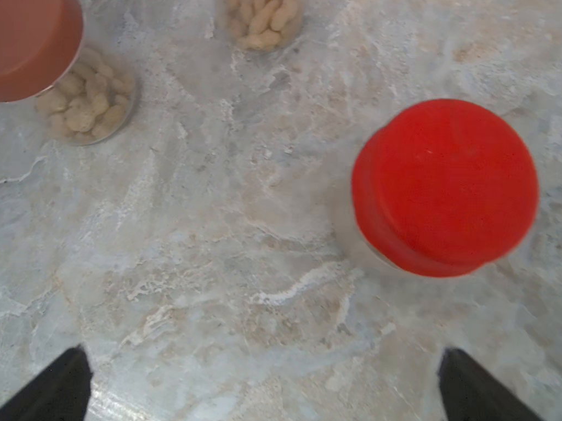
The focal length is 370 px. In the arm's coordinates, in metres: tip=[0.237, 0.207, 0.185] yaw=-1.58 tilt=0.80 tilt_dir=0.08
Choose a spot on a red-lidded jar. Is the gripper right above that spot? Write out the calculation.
Red-lidded jar: pixel (436, 199)
Where the gripper would land: (292, 322)
Error right in the picture ≈ 0.062 m
Error up in the picture ≈ 0.051 m
Picture right, in the arm's axes = (cos(yaw), sin(yaw)) = (cos(-1.58), sin(-1.58)) = (-0.009, -1.000)
Picture up, in the arm's axes = (-sin(yaw), cos(yaw)) = (1.000, -0.009)
Move = error right × picture right + error up × picture up = 0.062 × (-0.009, -1.000) + 0.051 × (1.000, -0.009) = (0.050, -0.062) m
Goal = tip + move = (0.237, 0.207) + (0.050, -0.062) = (0.287, 0.145) m
Length of the move = √(0.050² + (-0.062)²) = 0.080 m
Lined up (within 0.02 m)? 0.080 ≥ 0.02, so no
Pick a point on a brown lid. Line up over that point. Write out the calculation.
Brown lid: pixel (9, 21)
Where the gripper would land: (292, 322)
Error right in the picture ≈ -0.160 m
Error up in the picture ≈ 0.156 m
Picture right, in the arm's axes = (cos(yaw), sin(yaw)) = (cos(-1.58), sin(-1.58)) = (-0.009, -1.000)
Picture up, in the arm's axes = (-sin(yaw), cos(yaw)) = (1.000, -0.009)
Move = error right × picture right + error up × picture up = -0.160 × (-0.009, -1.000) + 0.156 × (1.000, -0.009) = (0.157, 0.159) m
Goal = tip + move = (0.237, 0.207) + (0.157, 0.159) = (0.394, 0.366) m
Length of the move = √(0.157² + 0.159²) = 0.223 m
Lined up before moving (within 0.02 m)? 0.223 ≥ 0.02, so no
